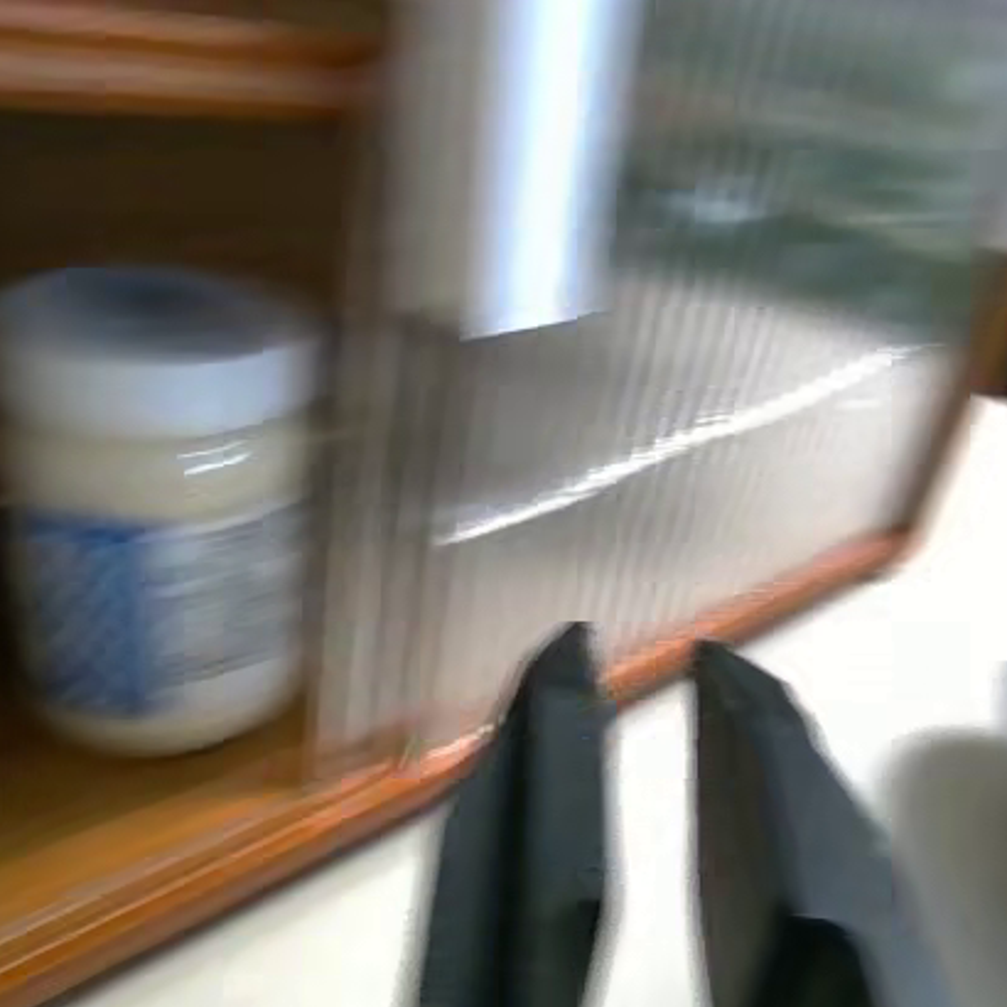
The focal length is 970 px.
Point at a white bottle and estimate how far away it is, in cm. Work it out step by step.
Position in the image: (153, 391)
Edge pixels: (13, 510), (303, 510)
Size in the image = 303 - 13 = 290 px
True size ~ 6.0 cm
Depth = focal length * true size / size in the image = 970 * 6.0 / 290 = 20.1 cm
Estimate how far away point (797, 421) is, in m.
0.298
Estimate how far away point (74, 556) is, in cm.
20.3
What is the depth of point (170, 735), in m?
0.229
